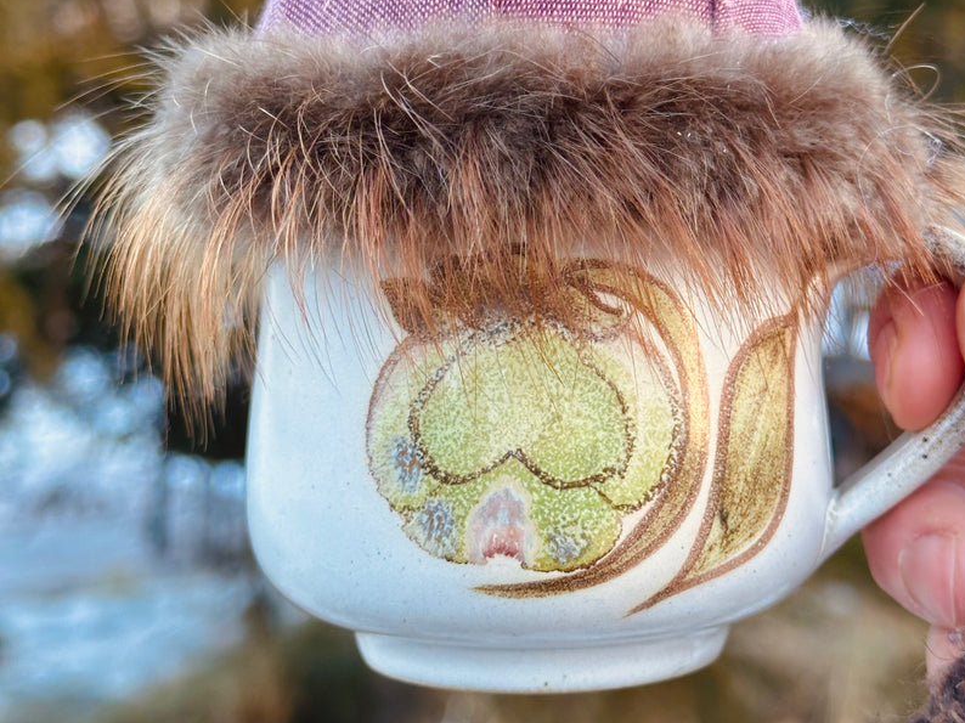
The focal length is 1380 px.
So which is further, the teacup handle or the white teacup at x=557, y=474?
The teacup handle

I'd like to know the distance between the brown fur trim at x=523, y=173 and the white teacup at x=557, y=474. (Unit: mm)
~40 millimetres

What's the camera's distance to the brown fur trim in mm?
~173 millimetres

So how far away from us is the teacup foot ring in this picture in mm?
~198 millimetres

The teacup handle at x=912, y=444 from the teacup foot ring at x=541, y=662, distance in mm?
~66 millimetres

